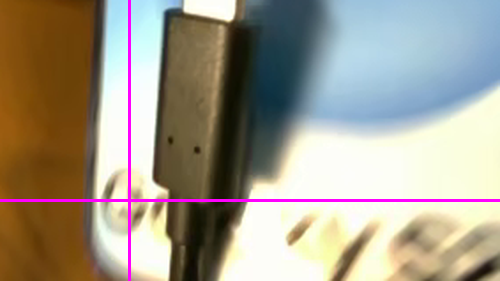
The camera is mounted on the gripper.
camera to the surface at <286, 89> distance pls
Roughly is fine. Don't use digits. three inches
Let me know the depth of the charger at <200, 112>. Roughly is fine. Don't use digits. three inches
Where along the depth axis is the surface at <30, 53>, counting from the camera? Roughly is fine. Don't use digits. fifteen inches
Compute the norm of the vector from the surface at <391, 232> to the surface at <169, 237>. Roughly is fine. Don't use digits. one inch
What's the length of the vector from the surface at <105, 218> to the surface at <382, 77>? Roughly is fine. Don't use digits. two inches
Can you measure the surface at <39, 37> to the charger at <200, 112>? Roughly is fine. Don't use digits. fourteen inches
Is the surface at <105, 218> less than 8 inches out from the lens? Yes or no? yes
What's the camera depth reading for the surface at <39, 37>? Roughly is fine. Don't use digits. fifteen inches
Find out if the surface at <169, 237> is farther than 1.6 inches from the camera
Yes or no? yes
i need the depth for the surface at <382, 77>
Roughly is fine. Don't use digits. three inches
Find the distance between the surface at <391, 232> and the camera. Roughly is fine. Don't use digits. three inches
